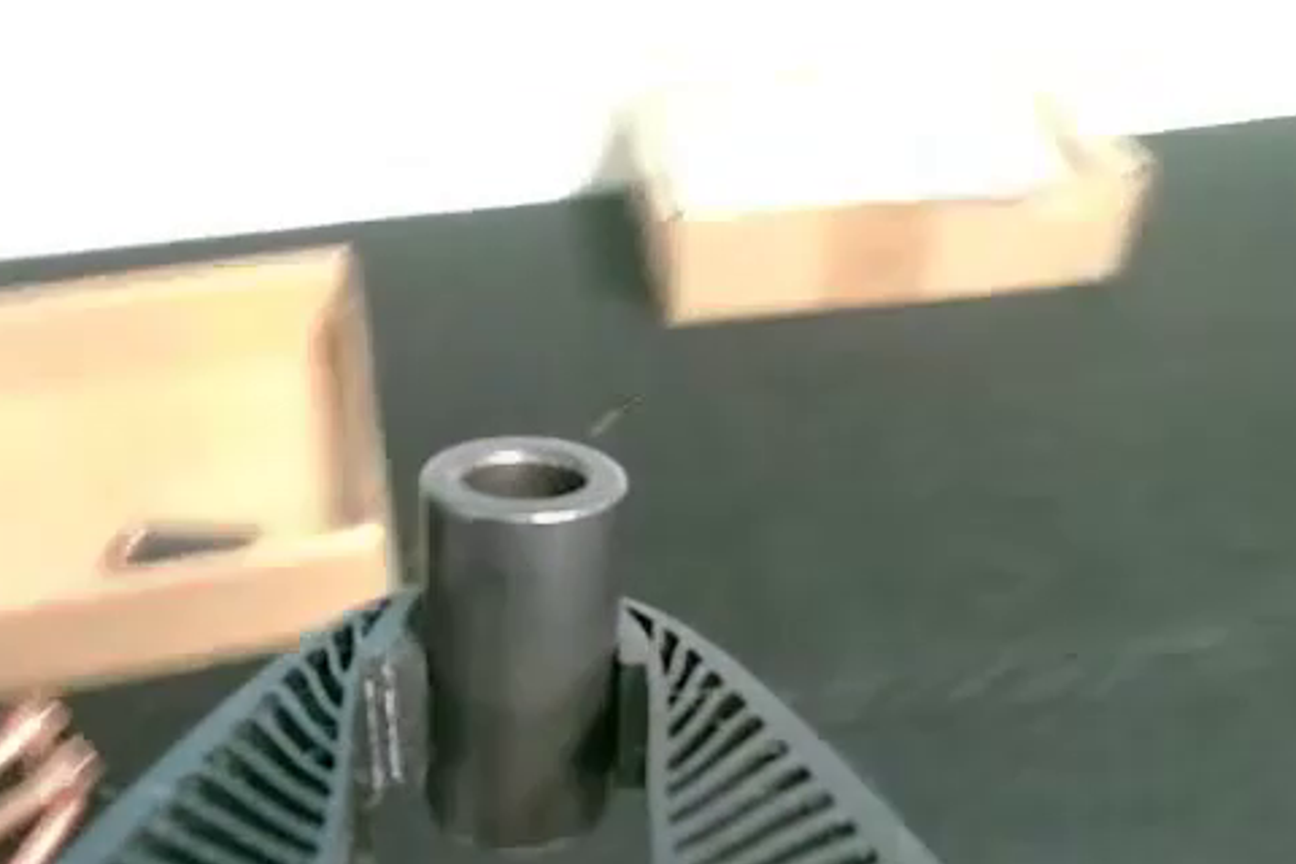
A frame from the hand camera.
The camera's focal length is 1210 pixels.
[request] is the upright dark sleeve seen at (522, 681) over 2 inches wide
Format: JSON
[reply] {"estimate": false}
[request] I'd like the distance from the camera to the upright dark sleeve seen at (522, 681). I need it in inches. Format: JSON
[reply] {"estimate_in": 5}
